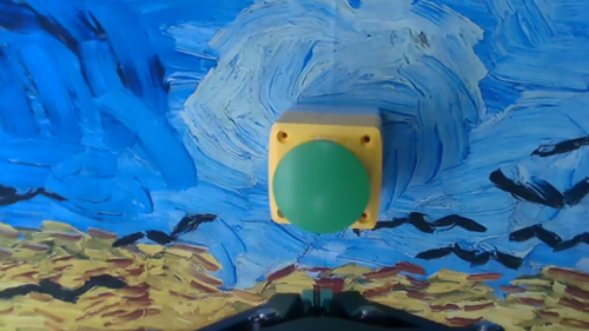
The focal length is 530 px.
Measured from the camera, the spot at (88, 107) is 0.43 m away.
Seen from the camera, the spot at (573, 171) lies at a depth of 0.38 m.
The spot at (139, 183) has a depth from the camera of 0.44 m.
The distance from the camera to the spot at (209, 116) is 0.41 m.
